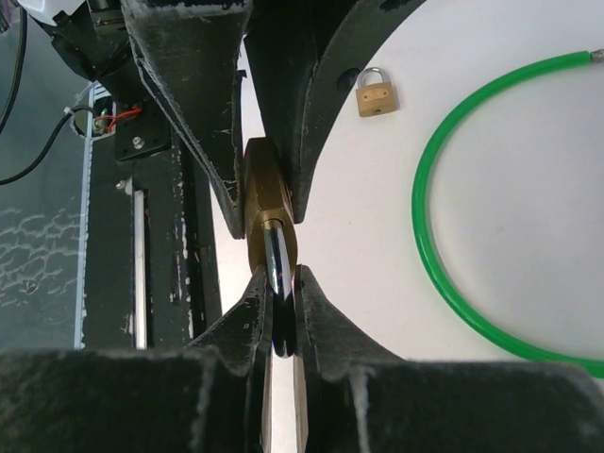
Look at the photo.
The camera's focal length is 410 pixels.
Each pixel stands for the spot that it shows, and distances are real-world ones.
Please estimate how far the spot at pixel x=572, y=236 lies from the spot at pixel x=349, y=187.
19.0 centimeters
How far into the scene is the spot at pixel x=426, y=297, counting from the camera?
34.2 centimeters
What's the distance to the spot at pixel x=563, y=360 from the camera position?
29.7 centimeters
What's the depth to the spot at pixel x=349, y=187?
39.8 centimeters
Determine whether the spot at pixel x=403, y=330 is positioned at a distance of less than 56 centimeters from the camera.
yes
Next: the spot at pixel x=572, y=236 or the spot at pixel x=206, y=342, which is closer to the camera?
the spot at pixel x=206, y=342
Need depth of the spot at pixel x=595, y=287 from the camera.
31.6 centimeters
